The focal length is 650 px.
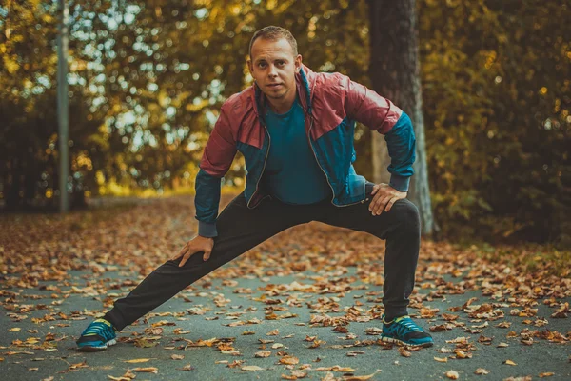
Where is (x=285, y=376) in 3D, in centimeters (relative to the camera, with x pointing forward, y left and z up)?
(377, 0, -107)

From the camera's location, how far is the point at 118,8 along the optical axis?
14.1 m

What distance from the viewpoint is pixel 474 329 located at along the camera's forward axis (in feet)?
15.9

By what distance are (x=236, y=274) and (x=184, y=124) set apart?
23.7 ft

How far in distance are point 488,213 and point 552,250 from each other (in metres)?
1.95

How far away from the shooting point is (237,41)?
40.1 feet

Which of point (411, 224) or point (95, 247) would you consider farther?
point (95, 247)

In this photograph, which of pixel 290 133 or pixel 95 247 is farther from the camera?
pixel 95 247

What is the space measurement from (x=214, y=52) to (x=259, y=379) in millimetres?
9557

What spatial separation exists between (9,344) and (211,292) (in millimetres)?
2620

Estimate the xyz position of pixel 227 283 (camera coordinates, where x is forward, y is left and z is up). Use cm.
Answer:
(765, 67, -109)

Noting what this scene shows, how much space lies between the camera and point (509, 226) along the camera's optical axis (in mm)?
10484

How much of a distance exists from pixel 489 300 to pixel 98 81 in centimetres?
1567

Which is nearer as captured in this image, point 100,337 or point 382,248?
point 100,337

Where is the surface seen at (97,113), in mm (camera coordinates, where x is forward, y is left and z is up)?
(17797, 5114, 2085)

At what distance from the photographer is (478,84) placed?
36.3 feet

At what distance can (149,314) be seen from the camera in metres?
5.82

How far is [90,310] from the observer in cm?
607

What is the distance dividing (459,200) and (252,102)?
7267 mm

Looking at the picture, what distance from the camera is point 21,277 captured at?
778 centimetres

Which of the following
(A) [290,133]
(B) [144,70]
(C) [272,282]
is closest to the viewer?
(A) [290,133]

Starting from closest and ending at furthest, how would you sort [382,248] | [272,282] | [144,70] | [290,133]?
[290,133] < [272,282] < [382,248] < [144,70]

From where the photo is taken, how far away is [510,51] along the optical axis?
1095 cm
